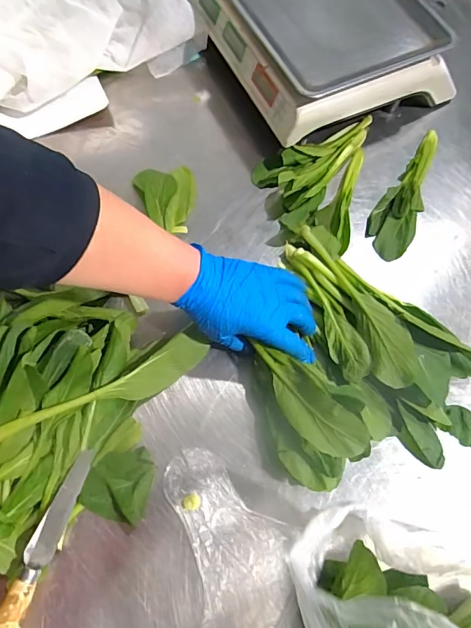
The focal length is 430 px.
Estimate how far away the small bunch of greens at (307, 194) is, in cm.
59.6
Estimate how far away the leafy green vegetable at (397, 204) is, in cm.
59.9
